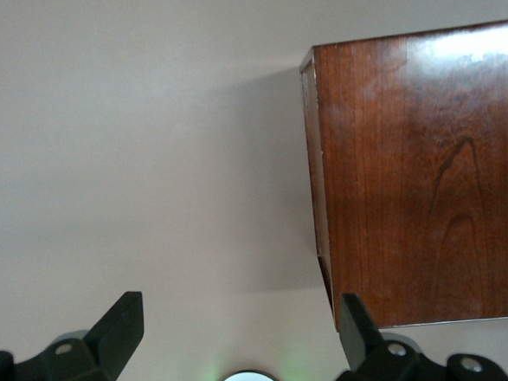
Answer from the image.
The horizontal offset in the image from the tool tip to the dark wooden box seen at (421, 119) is 0.18 m to the right.
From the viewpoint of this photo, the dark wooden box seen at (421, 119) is 0.36 m away.
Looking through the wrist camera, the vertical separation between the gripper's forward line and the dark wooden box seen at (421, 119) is 0.11 m up.
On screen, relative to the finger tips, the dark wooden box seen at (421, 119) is higher.
